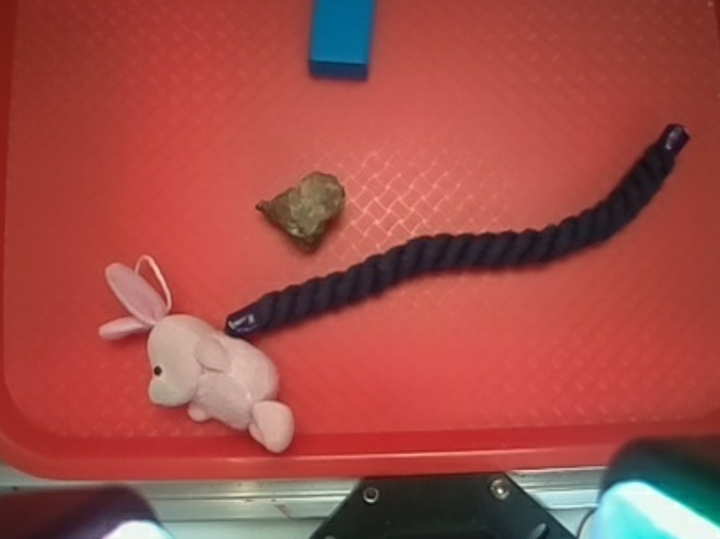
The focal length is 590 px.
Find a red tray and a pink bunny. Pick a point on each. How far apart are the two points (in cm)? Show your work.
Red tray: at (144, 101), depth ~ 30.1 cm
Pink bunny: at (208, 371), depth ~ 27.7 cm
Difference across the image ~ 14.5 cm
Depth difference = 30.1 - 27.7 = 2.4 cm
Total distance = sqrt(difference across the image**2 + depth difference**2) = sqrt(14.5**2 + 2.4**2) = 14.7 cm
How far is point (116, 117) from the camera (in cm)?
30.0
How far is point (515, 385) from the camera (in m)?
0.293
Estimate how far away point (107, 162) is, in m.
0.298
